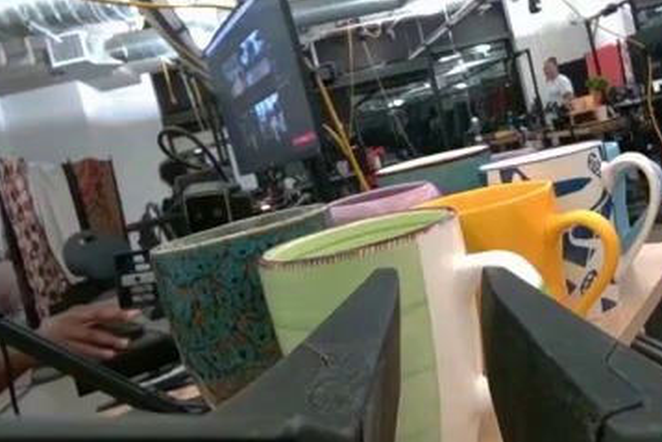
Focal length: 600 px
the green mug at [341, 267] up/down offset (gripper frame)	down by 47 mm
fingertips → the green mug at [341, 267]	110 mm
